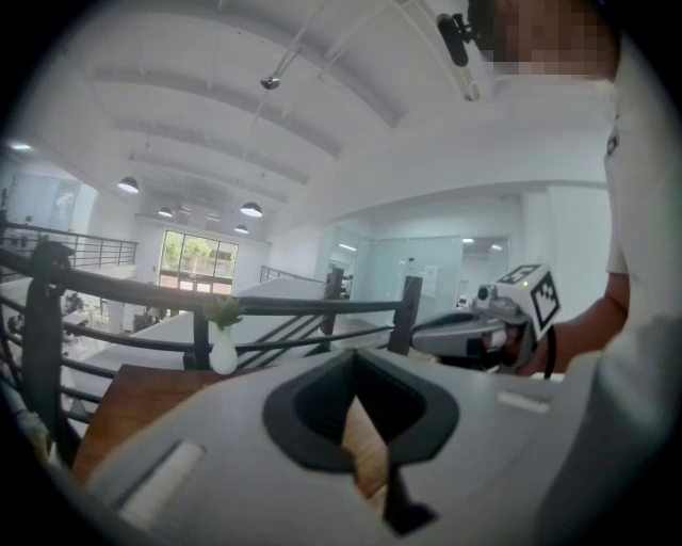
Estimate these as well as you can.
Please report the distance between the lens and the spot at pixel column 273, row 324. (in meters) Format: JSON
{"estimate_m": 2.084}
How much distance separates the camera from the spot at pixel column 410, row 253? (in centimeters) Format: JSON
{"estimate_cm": 387.9}
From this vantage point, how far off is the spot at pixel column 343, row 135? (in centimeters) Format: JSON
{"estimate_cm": 259.2}
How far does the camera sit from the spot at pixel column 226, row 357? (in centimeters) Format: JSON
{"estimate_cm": 45.5}
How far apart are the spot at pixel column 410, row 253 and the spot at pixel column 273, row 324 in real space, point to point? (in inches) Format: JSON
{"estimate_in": 133.5}
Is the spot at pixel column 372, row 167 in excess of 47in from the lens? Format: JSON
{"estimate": true}
